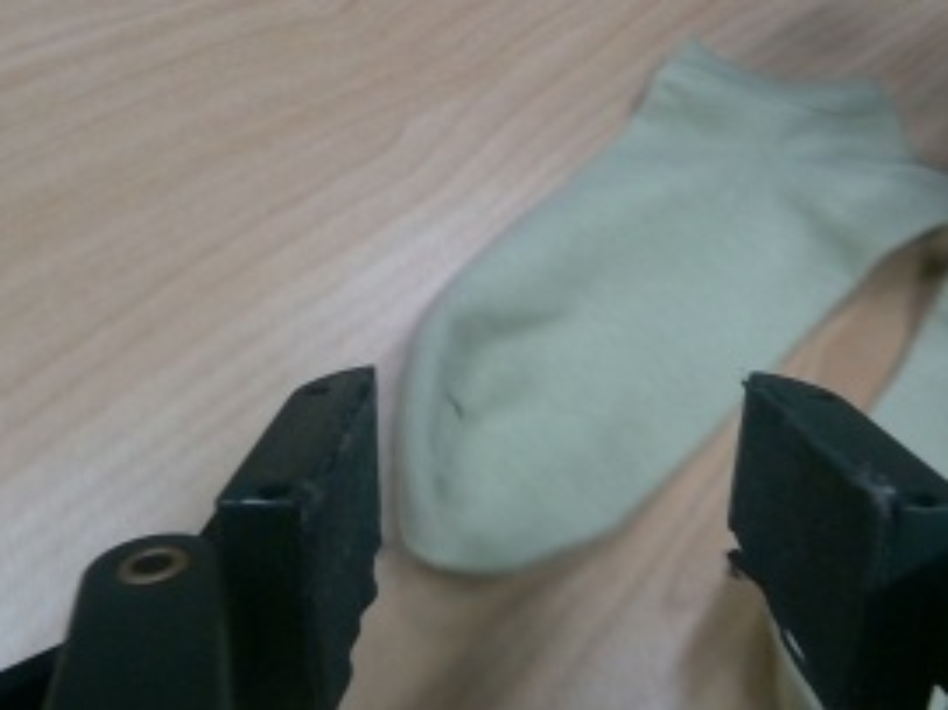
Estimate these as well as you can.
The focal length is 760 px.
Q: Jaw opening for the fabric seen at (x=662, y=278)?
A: For the fabric seen at (x=662, y=278), the width is 6.9 centimetres.
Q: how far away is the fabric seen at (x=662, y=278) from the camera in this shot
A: The image puts the fabric seen at (x=662, y=278) at a depth of 19.3 centimetres.
